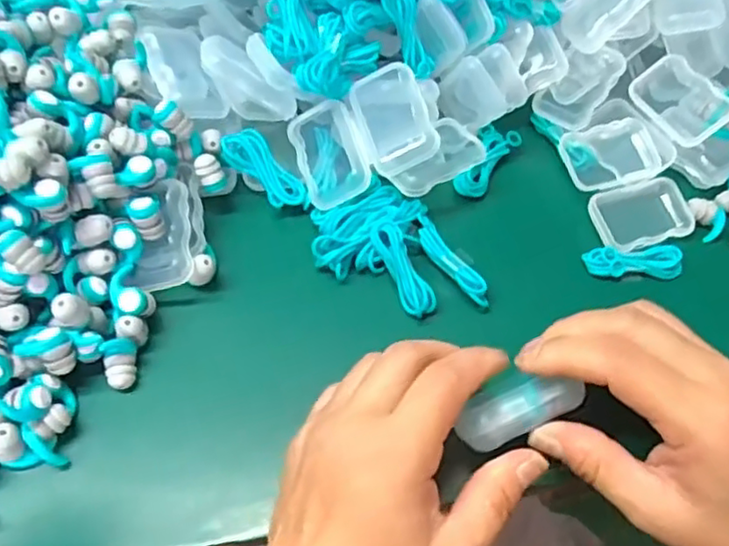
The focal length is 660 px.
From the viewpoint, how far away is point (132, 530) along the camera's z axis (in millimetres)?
276

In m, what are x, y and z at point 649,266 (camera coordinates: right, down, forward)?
(0.150, -0.003, 0.342)

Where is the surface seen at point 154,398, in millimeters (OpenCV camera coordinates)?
(-95, 57, 307)

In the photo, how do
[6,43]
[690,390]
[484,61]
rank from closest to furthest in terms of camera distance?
1. [690,390]
2. [6,43]
3. [484,61]

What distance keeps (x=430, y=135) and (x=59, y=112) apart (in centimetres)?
17.2

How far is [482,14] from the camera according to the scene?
352 mm

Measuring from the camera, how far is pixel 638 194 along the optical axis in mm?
376

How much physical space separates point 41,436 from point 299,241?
149 millimetres

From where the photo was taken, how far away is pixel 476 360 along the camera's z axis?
257 mm

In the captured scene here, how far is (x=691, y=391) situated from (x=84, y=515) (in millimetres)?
244

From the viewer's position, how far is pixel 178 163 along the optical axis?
34.3 cm

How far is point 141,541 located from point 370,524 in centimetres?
10.6

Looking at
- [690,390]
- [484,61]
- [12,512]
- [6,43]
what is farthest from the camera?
[484,61]

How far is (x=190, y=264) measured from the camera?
1.045 feet

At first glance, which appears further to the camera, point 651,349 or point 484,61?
point 484,61

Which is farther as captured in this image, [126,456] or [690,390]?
[126,456]

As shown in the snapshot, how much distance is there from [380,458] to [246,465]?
85 millimetres

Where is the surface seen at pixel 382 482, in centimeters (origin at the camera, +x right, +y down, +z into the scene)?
(0.6, 7.2, 22.8)

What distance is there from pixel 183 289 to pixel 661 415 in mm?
222

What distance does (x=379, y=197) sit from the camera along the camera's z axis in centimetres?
35.5

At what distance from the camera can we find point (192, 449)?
29.6 centimetres

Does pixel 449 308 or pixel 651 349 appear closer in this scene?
pixel 651 349

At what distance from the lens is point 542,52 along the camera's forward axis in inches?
15.65
